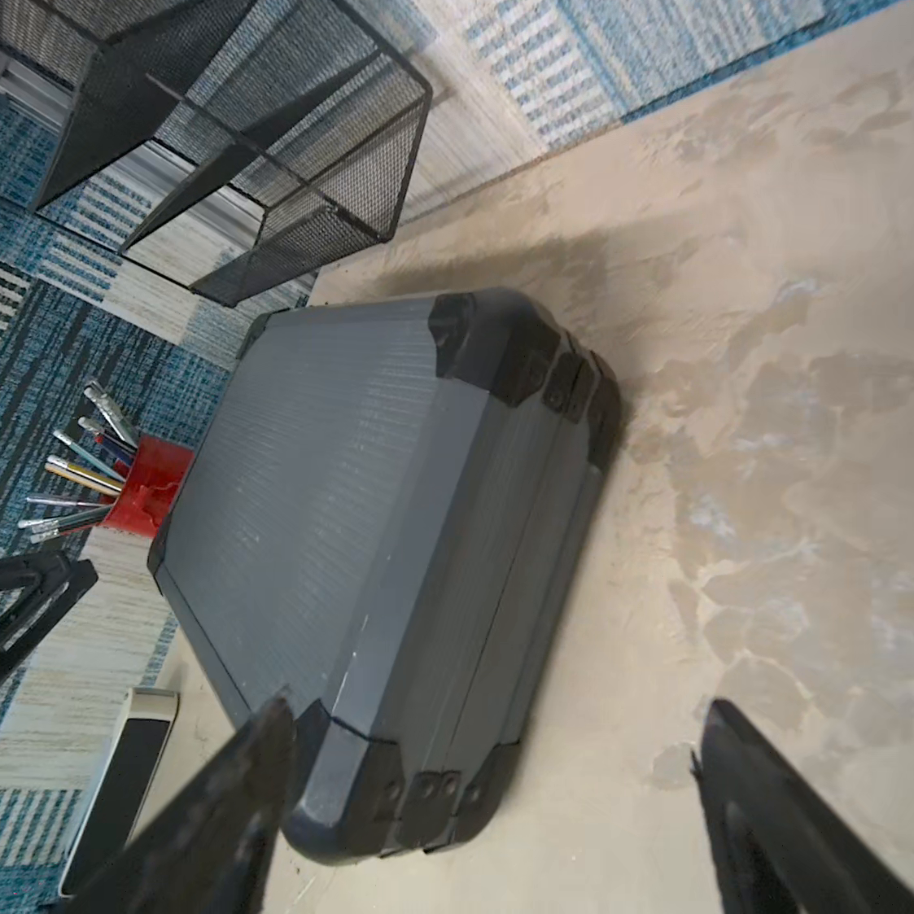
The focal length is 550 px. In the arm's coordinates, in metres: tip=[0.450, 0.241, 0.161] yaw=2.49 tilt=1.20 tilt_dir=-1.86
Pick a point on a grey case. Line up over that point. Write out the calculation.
Grey case: at (334, 487)
Where the gripper would land: (793, 779)
Offset right in the image: about -0.152 m
Offset up in the image: about 0.115 m
Image right, in the arm's axes = (cos(yaw), sin(yaw)) = (cos(2.49), sin(2.49)) = (-0.795, 0.606)
Image up, in the arm's axes = (-sin(yaw), cos(yaw)) = (-0.606, -0.795)
Move = offset right * image right + offset up * image up = -0.152 * (-0.795, 0.606) + 0.115 * (-0.606, -0.795) = (0.051, -0.184) m
New position = tip + move = (0.450, 0.241) + (0.051, -0.184) = (0.501, 0.057) m
Distance to move = sqrt(0.051^2 + (-0.184)^2) = 0.191 m
Lined up before moving (within 0.02 m)? 0.191 >= 0.02, so no
